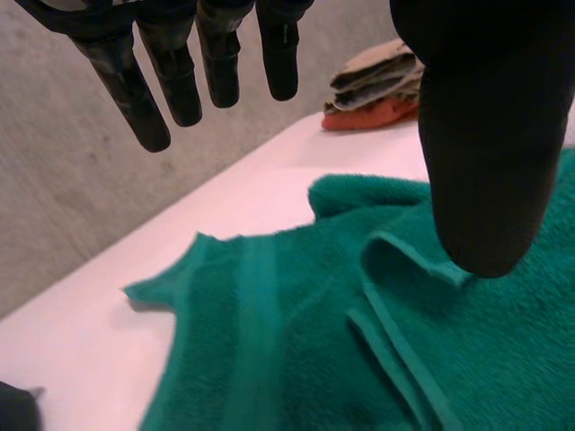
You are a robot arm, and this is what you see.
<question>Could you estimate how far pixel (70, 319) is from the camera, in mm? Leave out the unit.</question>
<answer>438</answer>
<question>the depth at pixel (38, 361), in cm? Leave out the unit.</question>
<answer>37.8</answer>
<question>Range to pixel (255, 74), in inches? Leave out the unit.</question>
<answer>33.7</answer>
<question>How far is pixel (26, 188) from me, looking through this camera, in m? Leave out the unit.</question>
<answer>0.552</answer>
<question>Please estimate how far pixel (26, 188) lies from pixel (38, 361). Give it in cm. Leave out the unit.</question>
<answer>30.3</answer>
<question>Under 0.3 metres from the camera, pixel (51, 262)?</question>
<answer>no</answer>
